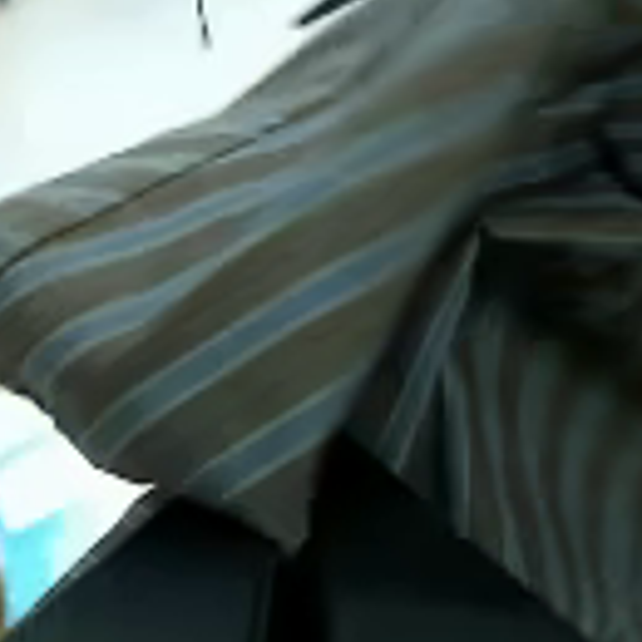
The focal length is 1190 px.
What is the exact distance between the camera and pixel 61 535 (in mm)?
897

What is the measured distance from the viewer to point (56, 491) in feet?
3.075

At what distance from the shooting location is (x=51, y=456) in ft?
3.195

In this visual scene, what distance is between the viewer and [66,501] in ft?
3.043

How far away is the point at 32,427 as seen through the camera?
100.8 centimetres
